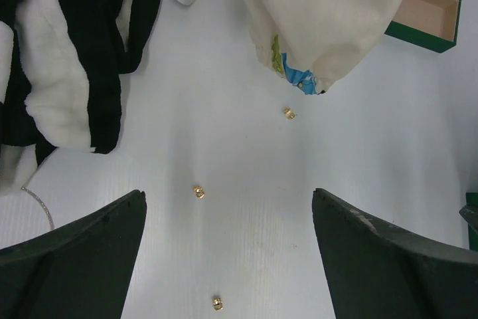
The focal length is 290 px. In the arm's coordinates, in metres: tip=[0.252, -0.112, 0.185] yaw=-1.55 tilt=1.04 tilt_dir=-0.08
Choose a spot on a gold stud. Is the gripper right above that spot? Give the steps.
Gold stud: pixel (198, 191)
Spot straight below the gripper: (202, 200)
Error right in the picture ≈ -0.005 m
Error up in the picture ≈ 0.010 m
Picture right, in the arm's axes = (cos(yaw), sin(yaw)) = (cos(-1.55), sin(-1.55)) = (0.021, -1.000)
Picture up, in the arm's axes = (-sin(yaw), cos(yaw)) = (1.000, 0.021)
Move = error right × picture right + error up × picture up = -0.005 × (0.021, -1.000) + 0.010 × (1.000, 0.021) = (0.010, 0.005) m
Goal = tip + move = (0.252, -0.112) + (0.010, 0.005) = (0.262, -0.107) m
Distance to move = √(0.010² + 0.005²) = 0.011 m
Lined up (within 0.02 m)? 0.011 < 0.02, so yes
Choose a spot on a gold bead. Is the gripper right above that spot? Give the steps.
Gold bead: pixel (218, 304)
Spot straight below the gripper: (202, 200)
Error right in the picture ≈ 0.017 m
Error up in the picture ≈ -0.110 m
Picture right, in the arm's axes = (cos(yaw), sin(yaw)) = (cos(-1.55), sin(-1.55)) = (0.021, -1.000)
Picture up, in the arm's axes = (-sin(yaw), cos(yaw)) = (1.000, 0.021)
Move = error right × picture right + error up × picture up = 0.017 × (0.021, -1.000) + (-0.110) × (1.000, 0.021) = (-0.110, -0.019) m
Goal = tip + move = (0.252, -0.112) + (-0.110, -0.019) = (0.142, -0.131) m
Distance to move = √((-0.110)² + (-0.019)²) = 0.112 m
Lined up (within 0.02 m)? 0.112 ≥ 0.02, so no
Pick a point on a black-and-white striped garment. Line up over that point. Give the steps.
Black-and-white striped garment: pixel (40, 53)
Spot straight below the gripper: (202, 200)
Error right in the picture ≈ -0.155 m
Error up in the picture ≈ 0.135 m
Picture right, in the arm's axes = (cos(yaw), sin(yaw)) = (cos(-1.55), sin(-1.55)) = (0.021, -1.000)
Picture up, in the arm's axes = (-sin(yaw), cos(yaw)) = (1.000, 0.021)
Move = error right × picture right + error up × picture up = -0.155 × (0.021, -1.000) + 0.135 × (1.000, 0.021) = (0.132, 0.158) m
Goal = tip + move = (0.252, -0.112) + (0.132, 0.158) = (0.384, 0.046) m
Distance to move = √(0.132² + 0.158²) = 0.206 m
Lined up to begin with (within 0.02 m)? 0.206 ≥ 0.02, so no
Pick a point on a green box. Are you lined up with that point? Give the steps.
Green box: pixel (423, 26)
Spot straight below the gripper: (202, 200)
Error right in the picture ≈ 0.302 m
Error up in the picture ≈ 0.235 m
Picture right, in the arm's axes = (cos(yaw), sin(yaw)) = (cos(-1.55), sin(-1.55)) = (0.021, -1.000)
Picture up, in the arm's axes = (-sin(yaw), cos(yaw)) = (1.000, 0.021)
Move = error right × picture right + error up × picture up = 0.302 × (0.021, -1.000) + 0.235 × (1.000, 0.021) = (0.241, -0.297) m
Goal = tip + move = (0.252, -0.112) + (0.241, -0.297) = (0.493, -0.409) m
Distance to move = √(0.241² + (-0.297)²) = 0.382 m
Lined up (within 0.02 m)? 0.382 ≥ 0.02, so no
